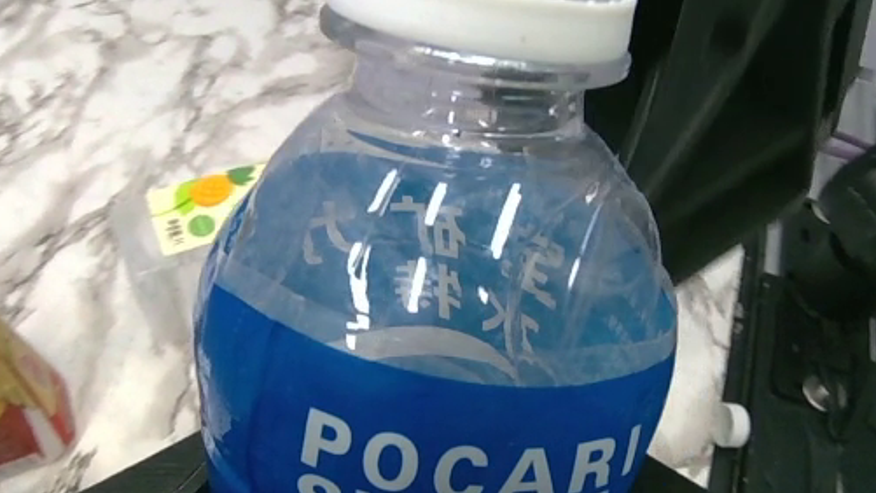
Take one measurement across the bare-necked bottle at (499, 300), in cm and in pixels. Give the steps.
True size ≈ 5.4 cm
Edges: (200, 300), (674, 300)
Size in pixels = 674 - 200 = 474 px
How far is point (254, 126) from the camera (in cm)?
58.6
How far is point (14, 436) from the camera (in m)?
0.379
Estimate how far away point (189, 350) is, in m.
0.470
